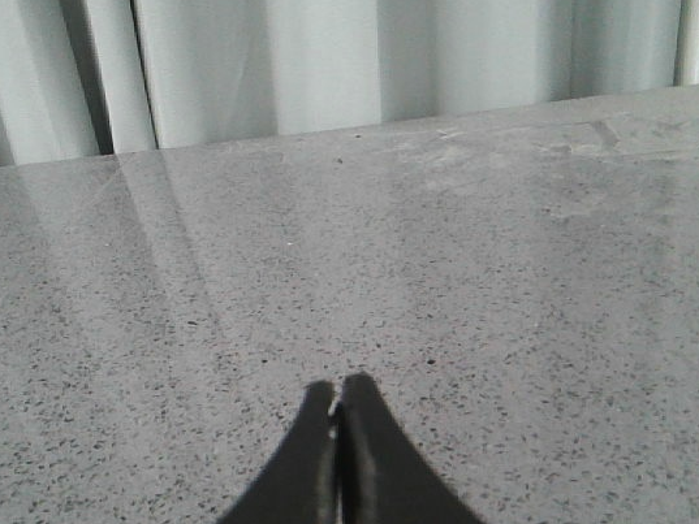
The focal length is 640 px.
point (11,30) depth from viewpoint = 59.1 centimeters
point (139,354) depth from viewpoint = 30.5 centimeters
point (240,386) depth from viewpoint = 27.3 centimeters
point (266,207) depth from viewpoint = 46.9 centimeters
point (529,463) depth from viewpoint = 22.0 centimeters
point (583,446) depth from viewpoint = 22.4 centimeters
